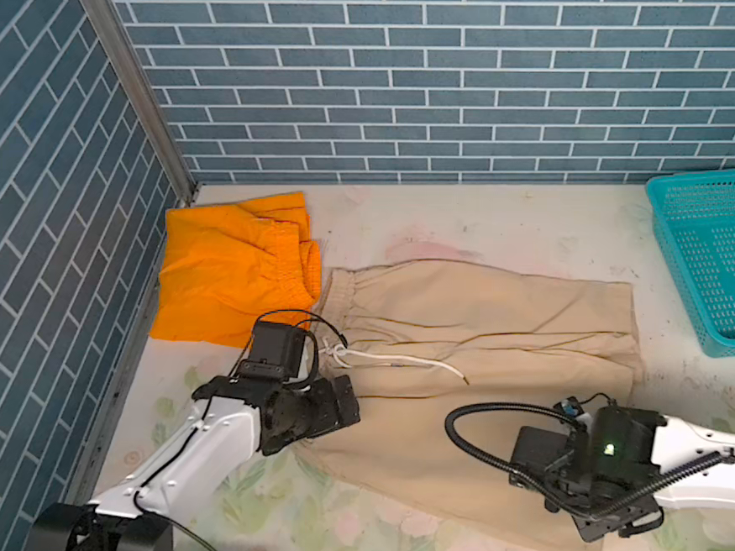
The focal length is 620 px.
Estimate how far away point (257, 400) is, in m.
0.62
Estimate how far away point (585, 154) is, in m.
1.23
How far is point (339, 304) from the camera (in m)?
1.03
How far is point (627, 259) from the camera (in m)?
1.14
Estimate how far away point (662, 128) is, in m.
1.18
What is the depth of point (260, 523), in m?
0.84
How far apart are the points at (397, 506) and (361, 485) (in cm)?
5.8
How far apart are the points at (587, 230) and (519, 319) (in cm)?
26.0
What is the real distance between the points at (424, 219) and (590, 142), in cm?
35.9
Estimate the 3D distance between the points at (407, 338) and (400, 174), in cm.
41.0
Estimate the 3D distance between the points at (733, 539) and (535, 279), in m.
0.48
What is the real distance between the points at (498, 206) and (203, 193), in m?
0.60
